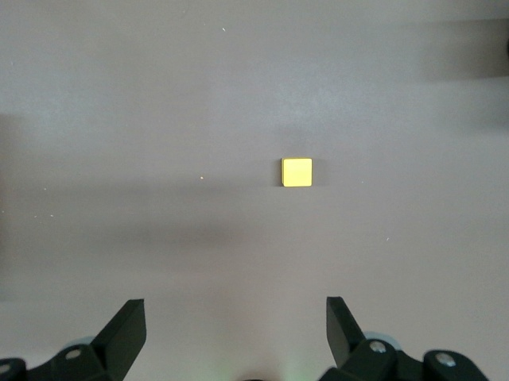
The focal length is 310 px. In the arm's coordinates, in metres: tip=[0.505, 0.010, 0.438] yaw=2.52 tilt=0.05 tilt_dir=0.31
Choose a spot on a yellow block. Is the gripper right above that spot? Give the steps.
Yellow block: at (296, 168)
Going straight down, the gripper lands at: (255, 186)
Gap right in the picture ≈ 0.073 m
Gap up in the picture ≈ 0.037 m
Picture right, in the arm's axes = (cos(yaw), sin(yaw)) = (cos(2.52), sin(2.52)) = (-0.813, 0.582)
Picture up, in the arm's axes = (-sin(yaw), cos(yaw)) = (-0.582, -0.813)
Move = gap right · picture right + gap up · picture up = 0.073 · (-0.813, 0.582) + 0.037 · (-0.582, -0.813) = (-0.081, 0.012) m
Goal = tip + move = (0.505, 0.010) + (-0.081, 0.012) = (0.424, 0.022) m
Length of the move = √((-0.081)² + 0.012²) = 0.082 m
Lined up (within 0.02 m)? 0.082 ≥ 0.02, so no
